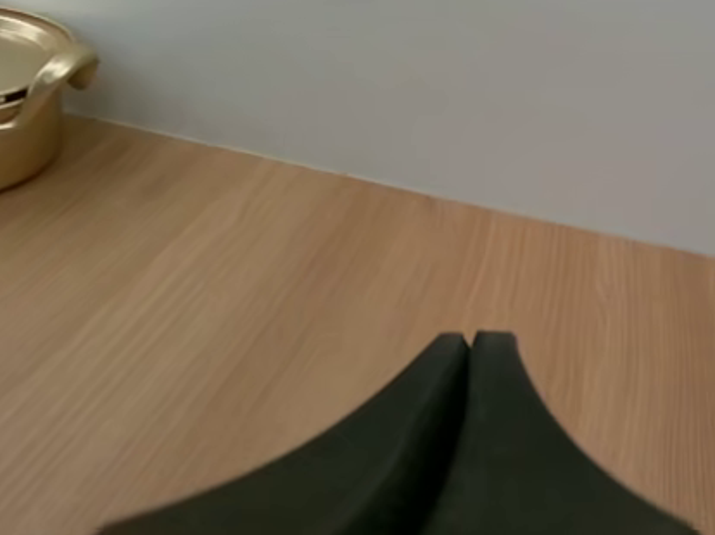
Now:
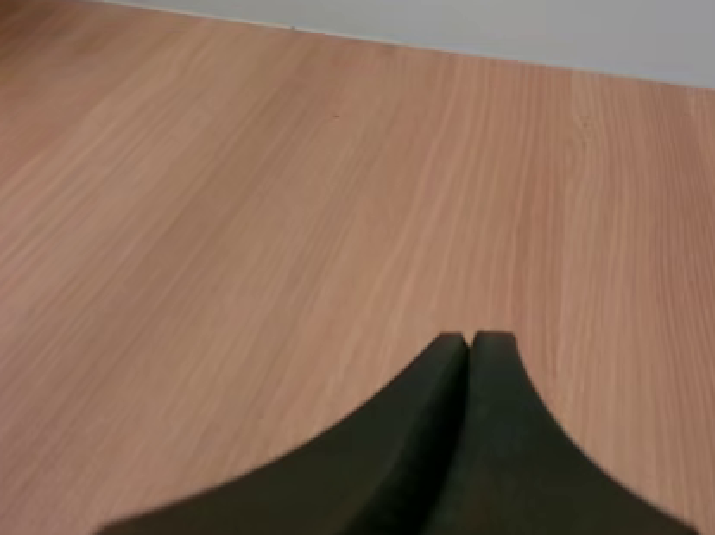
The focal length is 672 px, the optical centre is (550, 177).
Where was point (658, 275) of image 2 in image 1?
[667, 474]
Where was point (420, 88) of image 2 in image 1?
[456, 247]
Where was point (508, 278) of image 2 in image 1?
hidden
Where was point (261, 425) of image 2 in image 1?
out of view
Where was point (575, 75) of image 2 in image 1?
[602, 238]
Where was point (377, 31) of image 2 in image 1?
[420, 182]
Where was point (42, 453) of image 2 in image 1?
out of view
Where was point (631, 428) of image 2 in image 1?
out of view
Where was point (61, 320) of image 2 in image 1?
[113, 490]
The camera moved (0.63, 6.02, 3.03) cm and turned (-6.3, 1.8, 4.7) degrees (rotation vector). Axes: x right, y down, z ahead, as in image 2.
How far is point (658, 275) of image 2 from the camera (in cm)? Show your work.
Match in image 1: (667, 474)
Lens distortion: small
With the camera's turn undone = (667, 474) rotated by (6.3, -1.8, -4.7) degrees = (661, 379)
Disparity in y = 379 − 275 = 104 px
Pixels from centre = 379 − 177 = 202 px
Depth = (focal length × move down − pixels from centre × move ahead) ÷ disparity = (672 × 6.02 − 202 × 3.03) ÷ 104 = (4045.44 − 612.06) ÷ 104 = 3433.38 ÷ 104 = 33.0 cm
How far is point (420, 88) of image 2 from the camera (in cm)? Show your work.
Match in image 1: (456, 247)
Lens distortion: small
With the camera's turn undone = (456, 247) rotated by (6.3, -1.8, -4.7) degrees = (438, 181)
Disparity in y = 181 − 88 = 93 px
Pixels from centre = 181 − 177 = 4 px
Depth = (focal length × move down − pixels from centre × move ahead) ÷ disparity = (672 × 6.02 − 4 × 3.03) ÷ 93 = (4045.44 − 12.12) ÷ 93 = 4033.32 ÷ 93 = 43.4 cm
